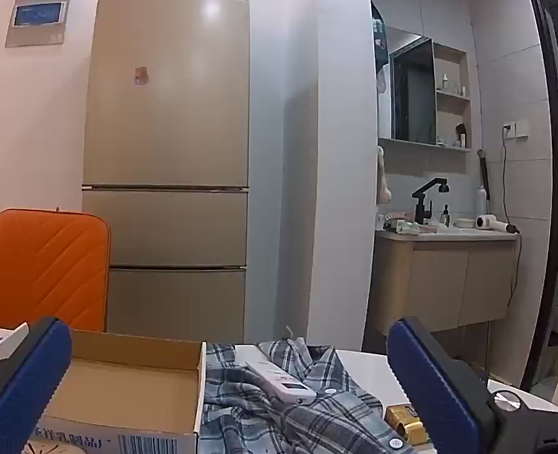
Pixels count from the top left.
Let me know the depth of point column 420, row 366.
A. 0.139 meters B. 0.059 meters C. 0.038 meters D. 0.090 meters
D
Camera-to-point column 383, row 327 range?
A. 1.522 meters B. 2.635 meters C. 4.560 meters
A
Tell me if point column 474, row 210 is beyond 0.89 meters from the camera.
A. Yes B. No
A
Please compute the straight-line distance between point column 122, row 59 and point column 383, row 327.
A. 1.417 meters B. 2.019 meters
A
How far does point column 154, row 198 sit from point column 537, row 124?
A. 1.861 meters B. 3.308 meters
A
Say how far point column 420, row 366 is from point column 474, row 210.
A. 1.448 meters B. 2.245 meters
B
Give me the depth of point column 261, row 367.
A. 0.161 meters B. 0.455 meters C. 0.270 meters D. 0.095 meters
B
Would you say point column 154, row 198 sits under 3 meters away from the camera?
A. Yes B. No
A
